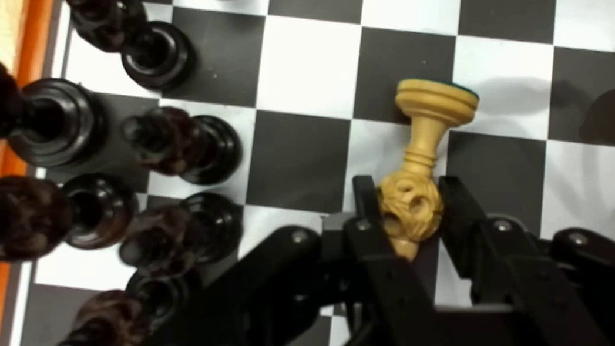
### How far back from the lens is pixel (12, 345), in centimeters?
18.3

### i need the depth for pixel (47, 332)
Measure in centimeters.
18.1

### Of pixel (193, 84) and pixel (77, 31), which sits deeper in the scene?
pixel (193, 84)

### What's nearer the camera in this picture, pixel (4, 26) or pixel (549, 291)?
pixel (549, 291)

